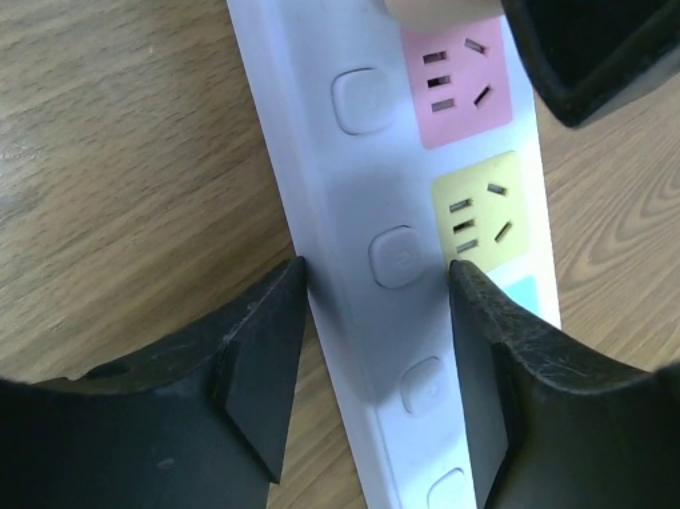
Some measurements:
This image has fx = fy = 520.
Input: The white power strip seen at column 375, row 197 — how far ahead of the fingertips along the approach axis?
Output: about 5 mm
